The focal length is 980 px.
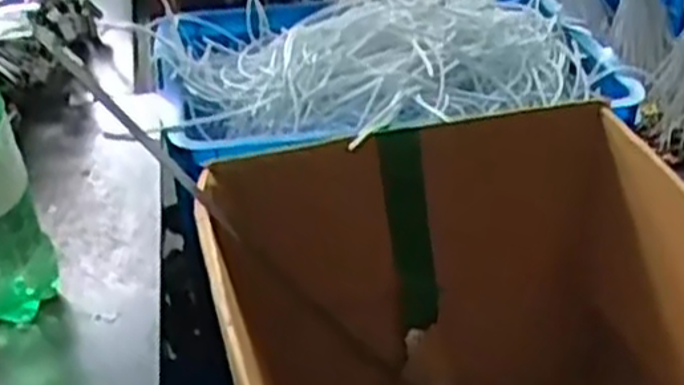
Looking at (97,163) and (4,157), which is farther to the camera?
(97,163)

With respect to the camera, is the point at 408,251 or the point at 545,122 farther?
the point at 408,251

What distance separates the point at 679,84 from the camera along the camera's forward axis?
269.7 centimetres

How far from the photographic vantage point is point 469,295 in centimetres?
126.6

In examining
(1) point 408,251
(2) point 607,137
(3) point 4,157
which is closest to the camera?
(3) point 4,157

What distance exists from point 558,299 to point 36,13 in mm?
838

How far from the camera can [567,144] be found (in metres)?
1.118

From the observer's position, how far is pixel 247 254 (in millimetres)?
1187

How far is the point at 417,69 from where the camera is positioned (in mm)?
1375

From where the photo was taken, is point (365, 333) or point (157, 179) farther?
point (365, 333)

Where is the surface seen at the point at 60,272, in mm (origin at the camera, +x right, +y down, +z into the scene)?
(-297, 85, 1025)

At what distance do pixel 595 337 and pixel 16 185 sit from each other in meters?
0.711

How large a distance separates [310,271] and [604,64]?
1.885 feet

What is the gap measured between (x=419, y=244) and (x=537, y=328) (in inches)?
7.08

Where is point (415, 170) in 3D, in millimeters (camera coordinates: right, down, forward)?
(89, -27, 1197)

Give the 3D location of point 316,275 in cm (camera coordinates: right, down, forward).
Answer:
(-3.2, 10.4, 122.2)

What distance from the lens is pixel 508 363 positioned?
4.182 feet

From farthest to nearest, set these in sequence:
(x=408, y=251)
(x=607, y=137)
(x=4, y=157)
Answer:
(x=408, y=251) > (x=607, y=137) > (x=4, y=157)

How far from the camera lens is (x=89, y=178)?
120.6 cm

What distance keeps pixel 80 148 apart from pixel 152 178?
0.172 metres

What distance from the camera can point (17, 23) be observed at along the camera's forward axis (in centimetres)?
132.9

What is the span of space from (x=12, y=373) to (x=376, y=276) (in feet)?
1.601

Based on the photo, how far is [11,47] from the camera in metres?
1.317
